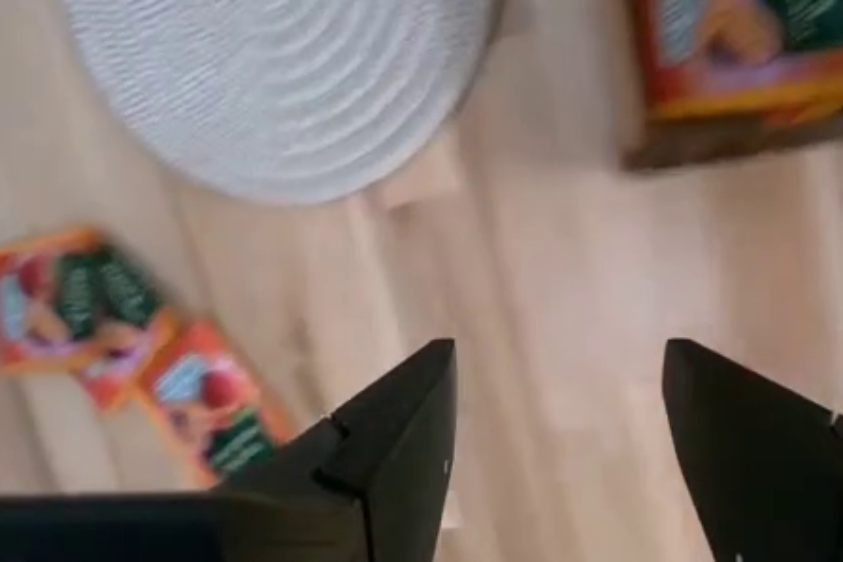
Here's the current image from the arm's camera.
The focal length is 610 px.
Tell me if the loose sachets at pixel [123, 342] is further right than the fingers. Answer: No.
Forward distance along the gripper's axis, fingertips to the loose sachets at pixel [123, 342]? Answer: 6.3 inches.
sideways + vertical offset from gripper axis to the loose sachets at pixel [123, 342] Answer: 7.7 inches left, 3.3 inches down.
